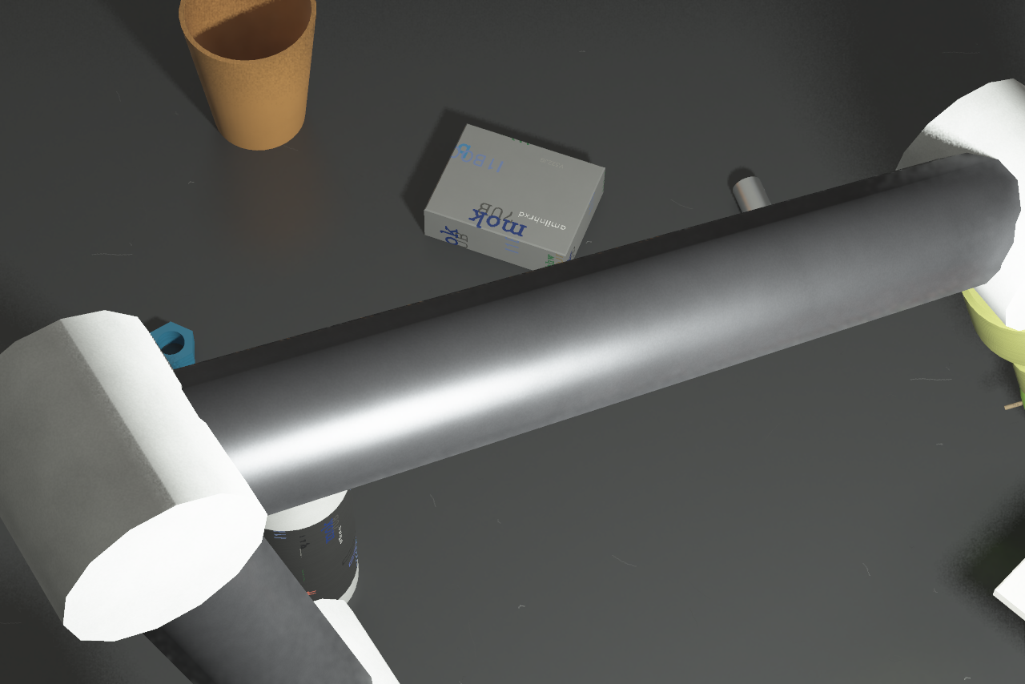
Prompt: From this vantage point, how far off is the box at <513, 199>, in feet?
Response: 4.8 feet.

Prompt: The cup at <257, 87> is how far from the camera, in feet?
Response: 4.8 feet.

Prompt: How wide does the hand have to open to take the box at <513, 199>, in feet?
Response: 0.3 feet.

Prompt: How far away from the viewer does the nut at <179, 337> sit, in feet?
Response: 4.7 feet.

